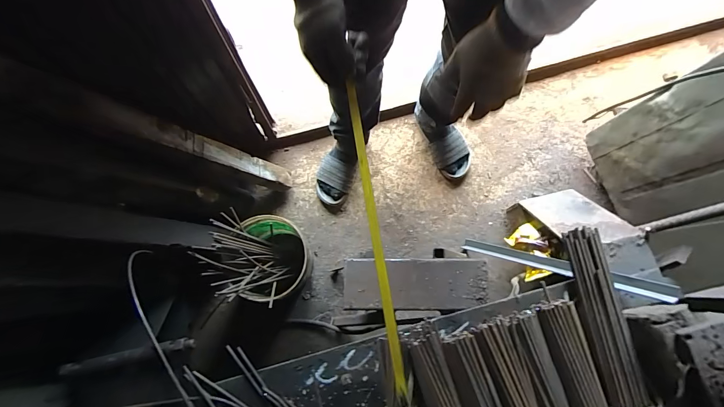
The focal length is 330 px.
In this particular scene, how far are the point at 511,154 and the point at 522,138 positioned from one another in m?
0.066

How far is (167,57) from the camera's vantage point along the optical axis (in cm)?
59.8

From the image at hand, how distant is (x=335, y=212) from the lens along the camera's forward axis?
964mm

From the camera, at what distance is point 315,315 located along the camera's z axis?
88.7cm

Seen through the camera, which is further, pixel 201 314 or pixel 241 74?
pixel 201 314

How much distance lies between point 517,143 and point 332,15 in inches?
32.05

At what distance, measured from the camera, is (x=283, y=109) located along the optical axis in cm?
103.2

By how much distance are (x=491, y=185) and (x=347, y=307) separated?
0.606 m

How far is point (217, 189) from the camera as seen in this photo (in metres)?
0.837

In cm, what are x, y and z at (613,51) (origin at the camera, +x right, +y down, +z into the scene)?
(83.7, -50.8, 112.6)

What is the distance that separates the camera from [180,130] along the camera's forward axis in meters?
0.693

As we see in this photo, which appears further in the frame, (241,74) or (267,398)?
(241,74)

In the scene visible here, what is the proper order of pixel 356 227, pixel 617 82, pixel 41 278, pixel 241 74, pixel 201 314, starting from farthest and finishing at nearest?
pixel 617 82
pixel 356 227
pixel 201 314
pixel 241 74
pixel 41 278

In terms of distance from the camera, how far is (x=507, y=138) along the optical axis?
1034 mm

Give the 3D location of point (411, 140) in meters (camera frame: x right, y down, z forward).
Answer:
(0.151, -0.195, 1.023)

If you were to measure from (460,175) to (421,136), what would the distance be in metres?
0.166

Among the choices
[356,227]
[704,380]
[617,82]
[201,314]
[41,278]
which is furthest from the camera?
[617,82]

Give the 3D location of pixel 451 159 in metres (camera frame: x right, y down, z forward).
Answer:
(0.258, -0.127, 0.966)

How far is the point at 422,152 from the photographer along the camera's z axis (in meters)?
1.012

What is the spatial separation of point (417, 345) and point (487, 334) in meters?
0.101

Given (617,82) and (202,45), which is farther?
(617,82)

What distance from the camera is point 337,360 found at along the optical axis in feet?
1.670

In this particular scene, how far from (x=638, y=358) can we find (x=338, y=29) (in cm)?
61.6
